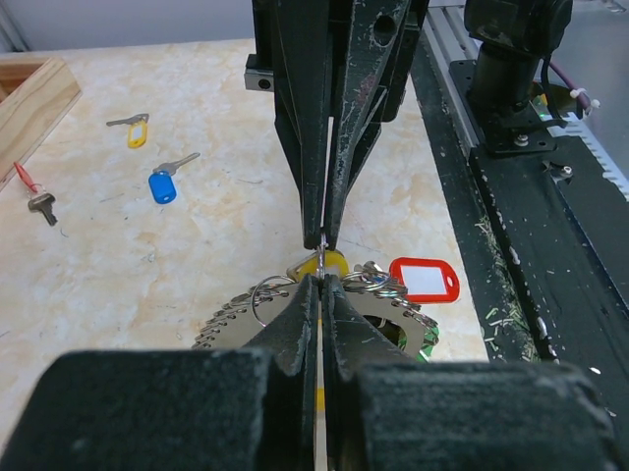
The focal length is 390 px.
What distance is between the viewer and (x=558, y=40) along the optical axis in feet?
1.18

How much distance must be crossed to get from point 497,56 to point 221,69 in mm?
371

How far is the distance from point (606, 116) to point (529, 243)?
8.97 inches

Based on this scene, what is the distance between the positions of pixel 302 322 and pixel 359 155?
10.4cm

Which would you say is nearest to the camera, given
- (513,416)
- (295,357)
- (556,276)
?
(513,416)

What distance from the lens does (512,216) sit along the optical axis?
1.103 ft

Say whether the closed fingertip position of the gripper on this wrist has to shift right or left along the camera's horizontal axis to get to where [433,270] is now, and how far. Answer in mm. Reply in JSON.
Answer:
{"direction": "right", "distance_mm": 54}

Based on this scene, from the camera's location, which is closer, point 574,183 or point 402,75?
point 402,75

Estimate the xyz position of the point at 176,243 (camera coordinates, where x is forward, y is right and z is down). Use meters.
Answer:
(0.343, -0.128, 0.007)

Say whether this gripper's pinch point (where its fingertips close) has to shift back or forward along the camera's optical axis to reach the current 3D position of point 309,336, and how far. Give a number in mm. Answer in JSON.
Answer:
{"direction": "back", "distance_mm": 59}

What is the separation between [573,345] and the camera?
10.18 inches

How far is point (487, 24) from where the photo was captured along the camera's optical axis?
0.36 metres

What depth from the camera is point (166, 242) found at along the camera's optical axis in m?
0.34

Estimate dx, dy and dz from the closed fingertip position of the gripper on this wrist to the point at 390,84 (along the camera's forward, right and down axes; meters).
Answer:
(0.024, 0.031, -0.088)

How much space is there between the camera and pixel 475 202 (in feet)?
1.23

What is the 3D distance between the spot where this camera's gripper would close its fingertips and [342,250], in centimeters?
17.8

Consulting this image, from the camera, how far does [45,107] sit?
0.47 meters

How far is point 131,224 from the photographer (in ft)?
1.19

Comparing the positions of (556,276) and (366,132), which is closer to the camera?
(366,132)

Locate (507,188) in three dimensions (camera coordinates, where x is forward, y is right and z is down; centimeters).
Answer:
(35.8, 17.6, -4.4)

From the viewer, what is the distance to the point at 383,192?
369 mm

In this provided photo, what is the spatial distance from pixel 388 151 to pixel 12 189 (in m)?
0.40

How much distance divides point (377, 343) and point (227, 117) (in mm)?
442

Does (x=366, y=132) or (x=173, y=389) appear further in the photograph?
(x=366, y=132)

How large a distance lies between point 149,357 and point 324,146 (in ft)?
0.38

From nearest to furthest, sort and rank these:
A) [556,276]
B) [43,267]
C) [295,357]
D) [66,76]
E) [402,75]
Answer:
[295,357] → [402,75] → [556,276] → [43,267] → [66,76]

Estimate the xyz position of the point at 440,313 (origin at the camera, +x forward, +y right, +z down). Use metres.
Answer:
(0.282, 0.089, 0.057)
